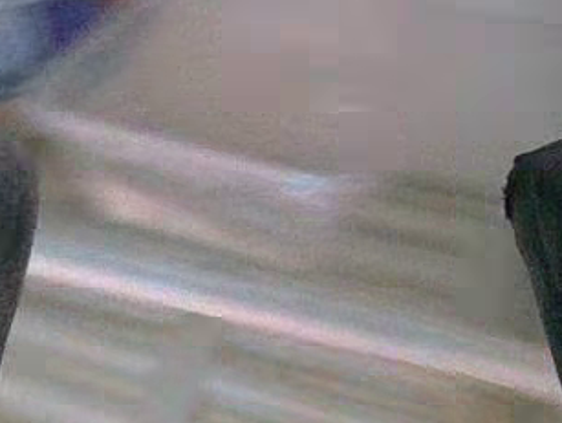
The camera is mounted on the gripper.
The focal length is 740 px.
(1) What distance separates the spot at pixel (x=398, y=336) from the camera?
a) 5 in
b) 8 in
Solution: b
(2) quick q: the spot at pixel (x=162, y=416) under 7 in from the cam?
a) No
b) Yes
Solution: a
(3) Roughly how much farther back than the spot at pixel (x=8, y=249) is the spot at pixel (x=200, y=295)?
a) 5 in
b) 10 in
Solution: a
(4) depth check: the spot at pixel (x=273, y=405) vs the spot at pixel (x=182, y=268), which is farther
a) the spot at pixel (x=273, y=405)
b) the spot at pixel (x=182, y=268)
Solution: a
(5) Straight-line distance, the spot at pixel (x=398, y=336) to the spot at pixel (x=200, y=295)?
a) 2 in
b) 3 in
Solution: a
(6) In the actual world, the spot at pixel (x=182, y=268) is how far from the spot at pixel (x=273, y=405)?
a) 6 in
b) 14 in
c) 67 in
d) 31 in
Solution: a
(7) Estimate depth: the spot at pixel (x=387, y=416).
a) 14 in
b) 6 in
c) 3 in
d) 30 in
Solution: a
